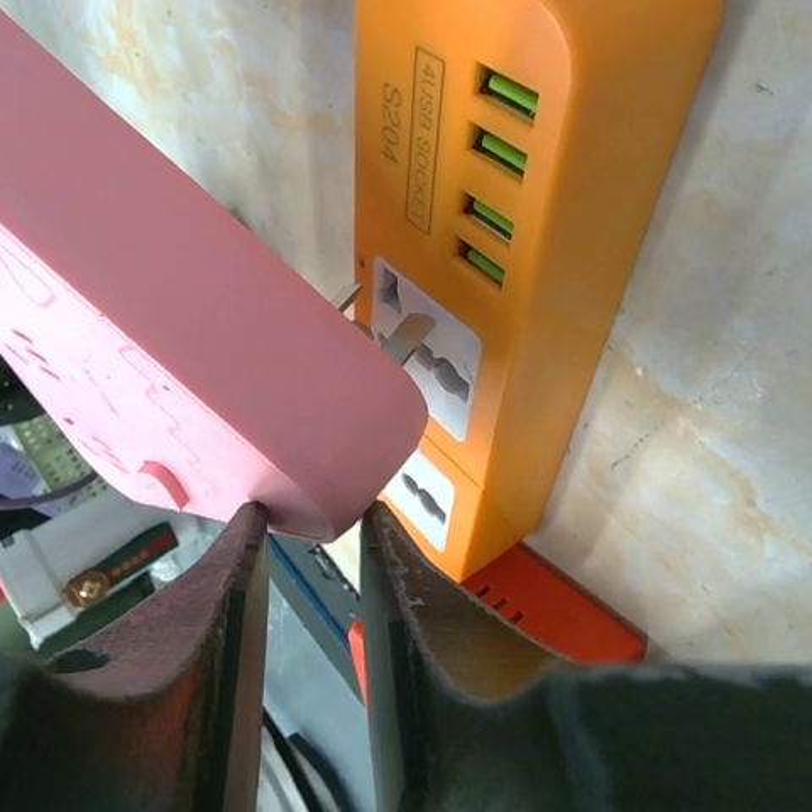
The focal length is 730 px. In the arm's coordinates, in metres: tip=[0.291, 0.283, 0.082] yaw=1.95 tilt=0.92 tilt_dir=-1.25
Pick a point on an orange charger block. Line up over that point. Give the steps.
Orange charger block: at (525, 93)
Going straight down, the gripper lands at: (453, 428)
Offset right in the picture ≈ 0.003 m
Offset up in the picture ≈ 0.077 m
Picture right, in the arm's axes = (cos(yaw), sin(yaw)) = (cos(1.95), sin(1.95)) = (-0.370, 0.929)
Picture up, in the arm's axes = (-sin(yaw), cos(yaw)) = (-0.929, -0.370)
Move = offset right · picture right + offset up · picture up = 0.003 · (-0.370, 0.929) + 0.077 · (-0.929, -0.370) = (-0.073, -0.026) m
New position = tip + move = (0.291, 0.283) + (-0.073, -0.026) = (0.218, 0.257) m
Distance to move = √((-0.073)² + (-0.026)²) = 0.077 m
Lined up to begin with (within 0.02 m)? 0.077 ≥ 0.02, so no
